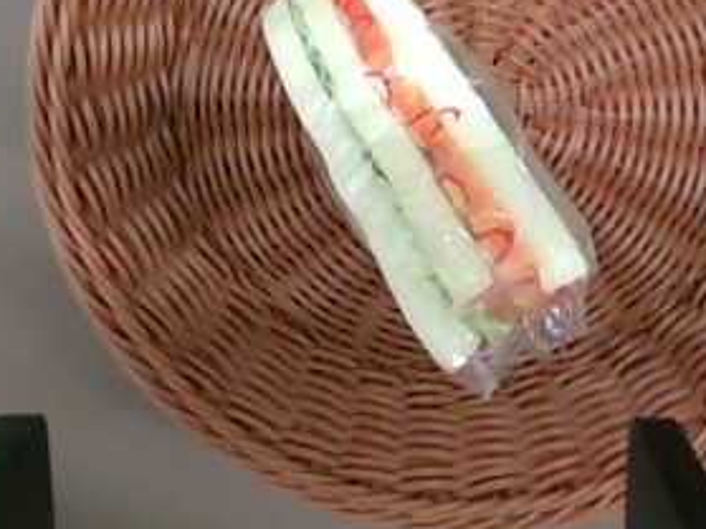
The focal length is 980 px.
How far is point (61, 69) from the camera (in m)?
0.315
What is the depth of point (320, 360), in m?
0.375
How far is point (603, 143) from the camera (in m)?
0.357
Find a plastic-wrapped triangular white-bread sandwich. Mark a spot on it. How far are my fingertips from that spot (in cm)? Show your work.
Where the fingertips would meet: at (346, 434), depth ≈ 16.3 cm
Plastic-wrapped triangular white-bread sandwich: at (482, 251), depth ≈ 25.8 cm
Forward = object depth - fingertip depth = 25.8 - 16.3 = 9.5 cm
Right of the fingertips ≈ 2.9 cm
Down from the fingertips ≈ -1.8 cm
Total distance = √(forward² + right² + down²) = √(9.5² + 2.9² + (-1.8)²) = 10.1 cm
